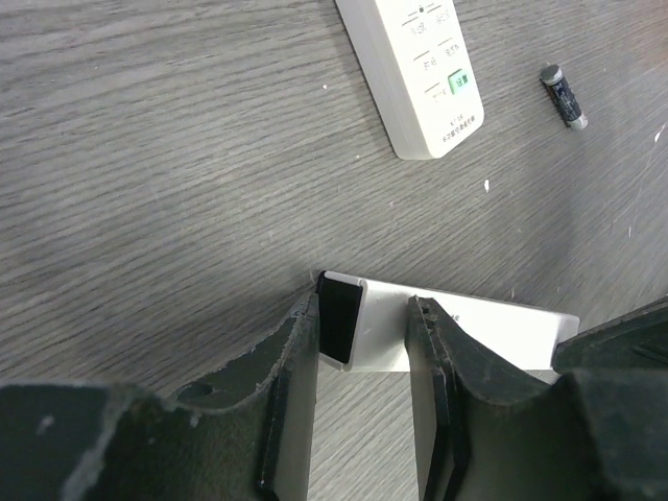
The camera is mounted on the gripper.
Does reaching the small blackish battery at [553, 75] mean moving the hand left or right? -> right
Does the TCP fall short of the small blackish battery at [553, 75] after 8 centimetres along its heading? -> yes
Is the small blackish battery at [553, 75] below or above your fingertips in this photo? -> above
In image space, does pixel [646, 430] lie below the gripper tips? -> yes
